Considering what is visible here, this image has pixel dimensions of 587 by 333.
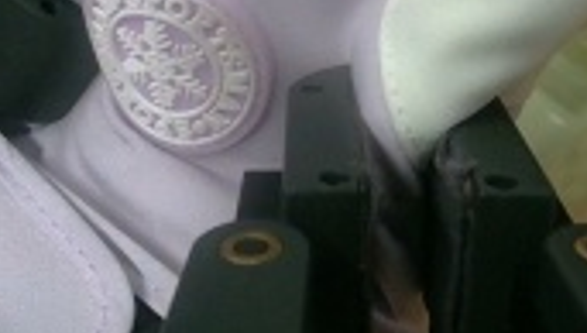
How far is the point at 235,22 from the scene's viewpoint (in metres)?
0.09

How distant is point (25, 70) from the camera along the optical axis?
0.10 meters

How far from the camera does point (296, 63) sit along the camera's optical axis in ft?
0.32

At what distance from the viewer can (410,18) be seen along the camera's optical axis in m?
0.09

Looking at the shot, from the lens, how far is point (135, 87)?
10.1cm

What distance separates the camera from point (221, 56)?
0.10 metres

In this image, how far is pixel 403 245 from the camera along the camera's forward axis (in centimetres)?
9.5

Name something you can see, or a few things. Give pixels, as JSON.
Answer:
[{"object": "round snowflake badge", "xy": [176, 60]}]

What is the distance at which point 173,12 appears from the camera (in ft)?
0.30

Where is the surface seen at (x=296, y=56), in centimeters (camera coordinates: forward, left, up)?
(9.8, -0.1, 1.5)
